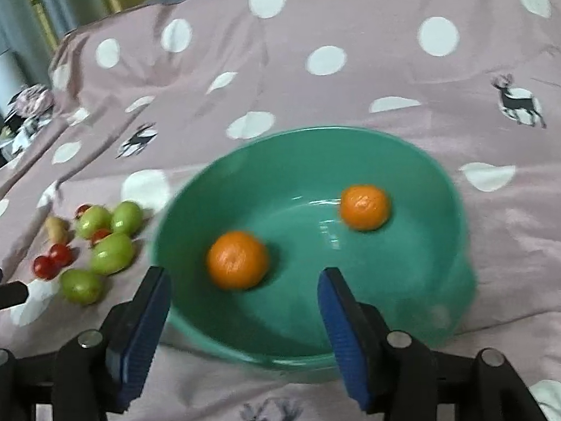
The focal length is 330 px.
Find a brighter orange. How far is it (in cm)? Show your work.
Location: (238, 261)
Endpoints: (217, 285), (256, 239)
Span in the image = √((256 - 217)² + (285 - 239)²) = 60 px
Actual span ≈ 4.7 cm
Distance from the camera = focal length × actual span / span in the image = 330 × 4.7 / 60 = 25.9 cm
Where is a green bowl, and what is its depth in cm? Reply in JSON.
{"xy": [279, 187], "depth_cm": 30.5}
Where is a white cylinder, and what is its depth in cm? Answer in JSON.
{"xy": [2, 74], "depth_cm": 102.5}
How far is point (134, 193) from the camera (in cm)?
39.8
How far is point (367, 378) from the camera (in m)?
0.065
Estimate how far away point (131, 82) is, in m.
0.708
